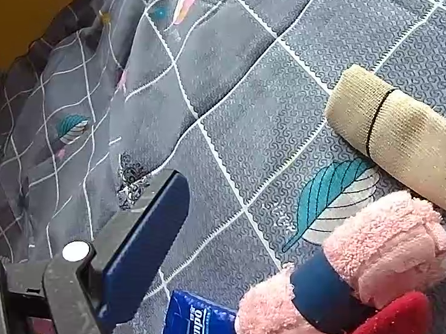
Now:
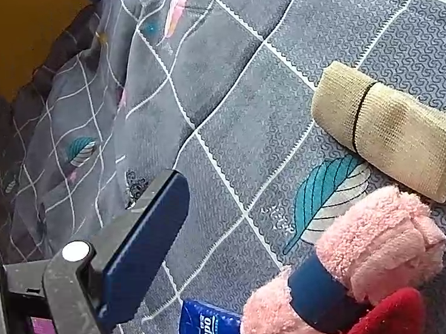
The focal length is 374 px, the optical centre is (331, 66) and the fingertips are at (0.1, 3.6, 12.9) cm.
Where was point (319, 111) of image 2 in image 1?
[334, 112]
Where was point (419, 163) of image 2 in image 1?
[434, 170]
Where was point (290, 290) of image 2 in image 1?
[292, 288]
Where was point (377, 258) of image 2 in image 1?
[387, 261]
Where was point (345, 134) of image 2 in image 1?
[360, 137]
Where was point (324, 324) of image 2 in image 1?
[327, 324]
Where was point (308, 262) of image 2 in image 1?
[314, 260]
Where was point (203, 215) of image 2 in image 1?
[200, 206]
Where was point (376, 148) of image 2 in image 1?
[390, 153]
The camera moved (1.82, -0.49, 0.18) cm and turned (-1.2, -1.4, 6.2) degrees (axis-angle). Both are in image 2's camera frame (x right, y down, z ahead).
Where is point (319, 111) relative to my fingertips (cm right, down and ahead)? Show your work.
Same point in image 1: (334, 112)
Lens distortion: small
Corrected for the turn = (334, 112) rotated by (1.2, 1.4, -6.2) degrees = (348, 103)
Shift in x = 348 - 319 = 29 px
Pixels from centre = 348 - 331 = 17 px
Depth = (focal length · move right - pixels from centre · move ahead) / shift = (374 · 1.82 - 17 · 0.18) / 29 = (680.68 - 3.06) / 29 = 677.62 / 29 = 23.4 cm
Right of the camera = (x - centre x) · depth / focal length = (319 - 331) · 23.4 / 374 = -0.8 cm
Down from the camera = (y - centre y) · depth / focal length = (111 - 66) · 23.4 / 374 = 2.8 cm
From the fingertips = (right, down, depth) - fingertips = (-0.8, 2.8, 23.4) - (0.1, 3.6, 12.9) = (-0.9, -0.8, 10.5) cm
If I closed now, would that point be between the fingertips? no
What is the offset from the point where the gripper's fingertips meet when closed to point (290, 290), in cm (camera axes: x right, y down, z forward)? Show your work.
Same point in image 1: (292, 288)
Lens distortion: too large to triangulate
Depth ≈ 16.8 cm
Right of the camera ≈ -2.1 cm
Down from the camera ≈ 11.6 cm
From the fingertips = (right, down, depth) - fingertips = (-2.1, 11.6, 16.8) - (0.1, 3.6, 12.9) = (-2.2, 8.0, 3.9) cm
If I closed now, would that point be between the fingertips? no
